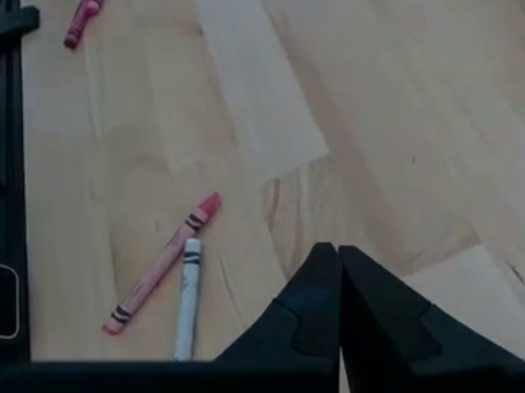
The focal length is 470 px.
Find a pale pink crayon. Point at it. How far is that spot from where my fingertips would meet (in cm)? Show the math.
Where the fingertips would meet: pixel (341, 261), depth ≈ 10.9 cm
Pale pink crayon: pixel (203, 213), depth ≈ 25.9 cm
Forward = object depth - fingertip depth = 25.9 - 10.9 = 15.0 cm
Right of the fingertips ≈ -6.1 cm
Down from the fingertips ≈ -0.1 cm
Total distance = √(forward² + right² + down²) = √(15.0² + (-6.1)² + (-0.1)²) = 16.2 cm
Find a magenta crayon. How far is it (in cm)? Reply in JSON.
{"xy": [78, 23], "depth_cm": 37.1}
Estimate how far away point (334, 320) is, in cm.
7.0
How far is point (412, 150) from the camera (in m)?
0.246
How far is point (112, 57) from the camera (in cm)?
34.9
